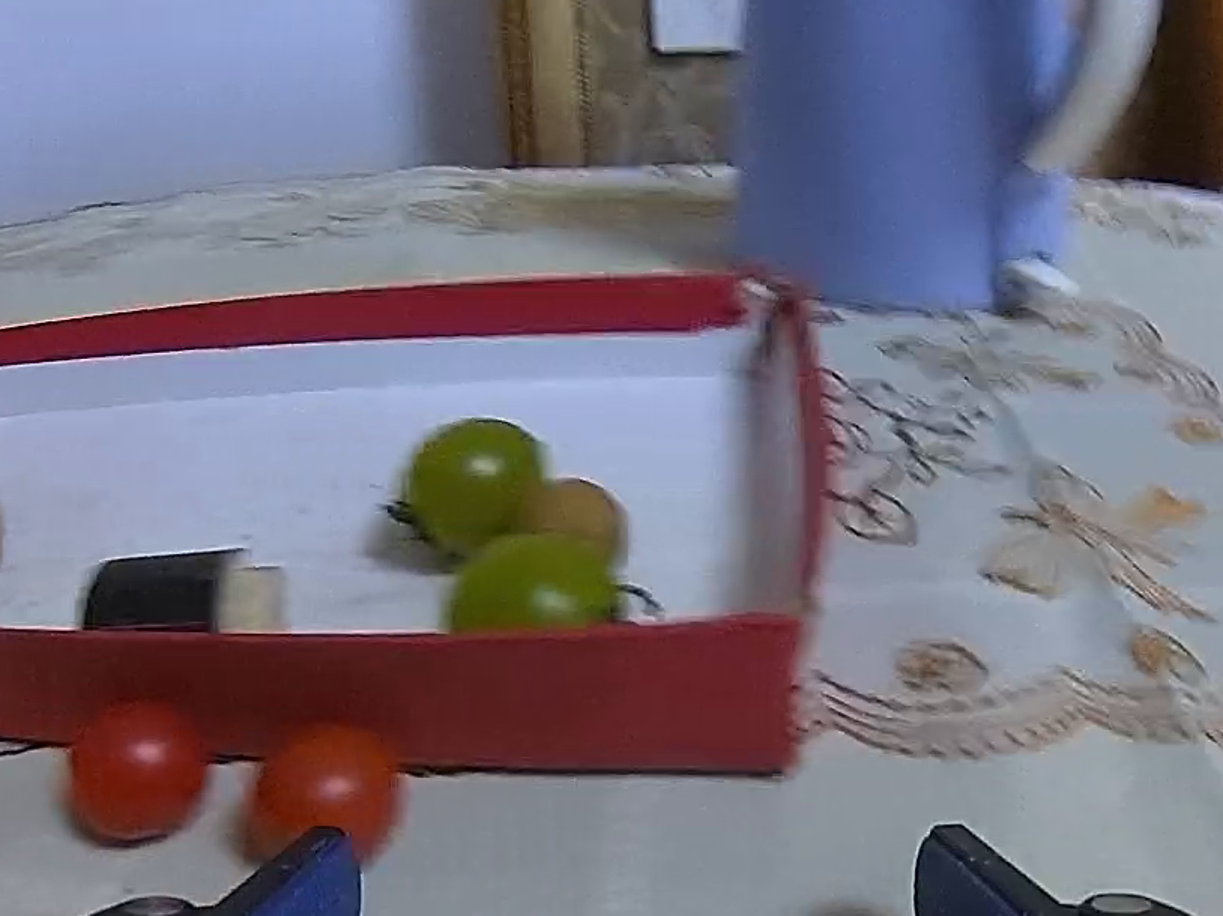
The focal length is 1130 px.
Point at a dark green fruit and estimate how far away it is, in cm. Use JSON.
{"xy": [531, 575], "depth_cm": 20.8}
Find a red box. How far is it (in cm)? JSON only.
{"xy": [690, 691], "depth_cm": 19.2}
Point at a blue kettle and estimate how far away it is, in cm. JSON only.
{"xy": [923, 95], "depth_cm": 38.5}
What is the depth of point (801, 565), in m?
0.211
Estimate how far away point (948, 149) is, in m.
0.393
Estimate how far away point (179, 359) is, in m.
0.362
